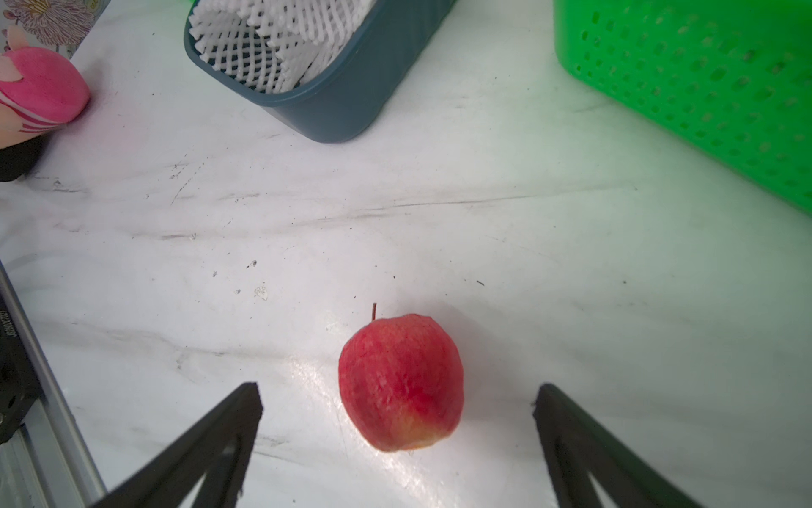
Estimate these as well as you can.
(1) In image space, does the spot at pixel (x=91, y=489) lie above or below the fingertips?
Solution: The spot at pixel (x=91, y=489) appears below the fingertips in the 2D image.
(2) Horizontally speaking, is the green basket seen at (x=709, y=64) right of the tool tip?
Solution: yep
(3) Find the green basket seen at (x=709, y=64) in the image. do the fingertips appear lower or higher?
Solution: The fingertips are lower in the image.
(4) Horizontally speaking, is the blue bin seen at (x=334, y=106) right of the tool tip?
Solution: nope
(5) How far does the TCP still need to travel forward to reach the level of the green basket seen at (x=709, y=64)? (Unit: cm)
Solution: About 6.2 cm.
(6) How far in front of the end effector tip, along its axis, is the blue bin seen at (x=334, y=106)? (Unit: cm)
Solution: The blue bin seen at (x=334, y=106): 13.4 cm.
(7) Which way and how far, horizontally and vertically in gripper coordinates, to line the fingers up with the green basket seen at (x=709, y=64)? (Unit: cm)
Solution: Move the gripper 11.6 cm to the right and 9.6 cm up.
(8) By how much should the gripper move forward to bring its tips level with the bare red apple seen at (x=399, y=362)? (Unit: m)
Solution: About 0.023 m, forward only.
